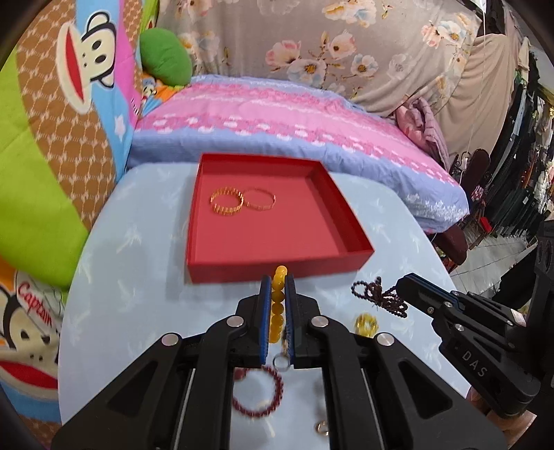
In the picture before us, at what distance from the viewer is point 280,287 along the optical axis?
12.4 cm

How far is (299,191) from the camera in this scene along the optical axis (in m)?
0.416

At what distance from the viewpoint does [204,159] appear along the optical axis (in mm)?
370

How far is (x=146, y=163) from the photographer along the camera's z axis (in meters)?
0.429

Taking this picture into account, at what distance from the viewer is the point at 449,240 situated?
0.924 meters

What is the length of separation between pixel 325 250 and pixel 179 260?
0.214m

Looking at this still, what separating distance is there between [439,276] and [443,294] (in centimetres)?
30.4

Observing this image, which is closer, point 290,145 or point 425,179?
point 290,145

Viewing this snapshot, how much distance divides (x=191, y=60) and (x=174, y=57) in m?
0.251

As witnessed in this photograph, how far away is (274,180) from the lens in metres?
0.424

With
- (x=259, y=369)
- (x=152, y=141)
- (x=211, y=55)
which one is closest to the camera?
(x=259, y=369)

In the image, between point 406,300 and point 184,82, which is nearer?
point 406,300

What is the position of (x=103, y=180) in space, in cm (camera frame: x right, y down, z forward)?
(-30.9, -8.0, 28.0)

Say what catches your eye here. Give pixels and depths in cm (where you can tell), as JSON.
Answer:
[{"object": "dark red bead bracelet", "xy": [258, 393]}, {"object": "red tray", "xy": [254, 271], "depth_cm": 24.0}, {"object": "dark purple bead strand", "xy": [379, 298]}, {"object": "small ring", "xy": [322, 428]}]

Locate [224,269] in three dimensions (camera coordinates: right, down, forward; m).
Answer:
(-0.058, 0.049, 0.225)

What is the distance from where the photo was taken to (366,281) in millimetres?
295

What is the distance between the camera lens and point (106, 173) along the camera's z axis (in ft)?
0.939

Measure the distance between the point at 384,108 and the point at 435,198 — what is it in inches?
30.74
